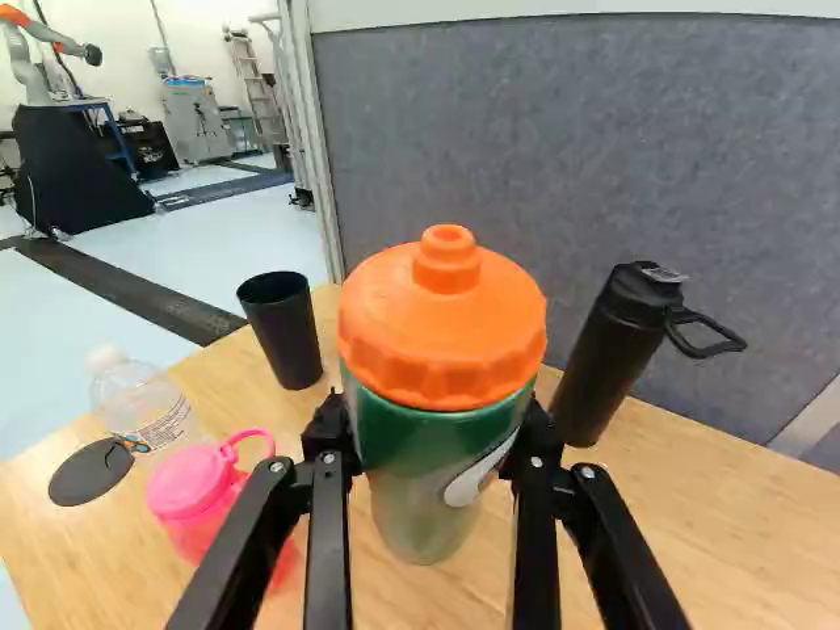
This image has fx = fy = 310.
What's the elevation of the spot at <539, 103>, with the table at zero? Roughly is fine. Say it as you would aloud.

Fifteen inches

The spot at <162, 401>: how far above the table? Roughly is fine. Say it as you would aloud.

Six inches

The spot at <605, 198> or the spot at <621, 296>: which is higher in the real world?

The spot at <605, 198>

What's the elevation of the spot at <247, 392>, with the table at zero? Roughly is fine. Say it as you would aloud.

Zero inches

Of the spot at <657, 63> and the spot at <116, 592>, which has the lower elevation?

The spot at <116, 592>

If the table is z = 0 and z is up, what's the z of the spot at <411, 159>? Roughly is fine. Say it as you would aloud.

Eleven inches

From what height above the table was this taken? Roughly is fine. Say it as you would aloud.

Fifteen inches

